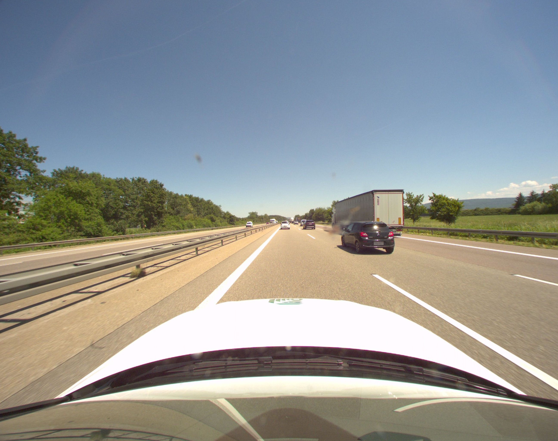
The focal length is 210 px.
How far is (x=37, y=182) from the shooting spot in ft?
101

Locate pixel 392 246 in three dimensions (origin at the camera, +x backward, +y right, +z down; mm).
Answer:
(-8170, 4286, 1037)

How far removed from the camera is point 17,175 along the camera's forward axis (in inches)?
1288

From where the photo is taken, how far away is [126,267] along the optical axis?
5.04 metres

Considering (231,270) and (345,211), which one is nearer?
(231,270)

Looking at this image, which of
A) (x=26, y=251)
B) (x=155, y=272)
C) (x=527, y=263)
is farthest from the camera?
(x=26, y=251)

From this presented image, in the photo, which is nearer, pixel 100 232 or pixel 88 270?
pixel 88 270

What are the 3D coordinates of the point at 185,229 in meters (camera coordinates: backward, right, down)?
(-51.14, -23.88, 2.36)

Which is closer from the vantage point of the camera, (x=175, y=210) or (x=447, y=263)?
(x=447, y=263)

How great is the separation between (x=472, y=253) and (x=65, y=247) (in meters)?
34.6

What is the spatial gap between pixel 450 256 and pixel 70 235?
3525 centimetres

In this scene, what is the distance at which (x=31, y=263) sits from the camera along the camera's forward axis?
11108 millimetres

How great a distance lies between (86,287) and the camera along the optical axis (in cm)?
509

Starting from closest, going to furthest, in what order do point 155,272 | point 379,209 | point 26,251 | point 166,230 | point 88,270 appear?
point 88,270
point 155,272
point 379,209
point 26,251
point 166,230

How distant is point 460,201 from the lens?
24446mm

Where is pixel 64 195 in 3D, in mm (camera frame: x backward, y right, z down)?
(-28876, -30275, -3221)

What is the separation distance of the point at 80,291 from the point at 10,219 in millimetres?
27739

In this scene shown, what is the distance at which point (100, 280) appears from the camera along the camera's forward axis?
5680 mm

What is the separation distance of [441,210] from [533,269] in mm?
22226

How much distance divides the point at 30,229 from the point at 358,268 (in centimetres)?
3230

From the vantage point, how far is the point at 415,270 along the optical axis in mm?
6167

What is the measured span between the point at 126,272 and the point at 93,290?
1930 mm

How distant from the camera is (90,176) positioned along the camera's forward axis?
134ft
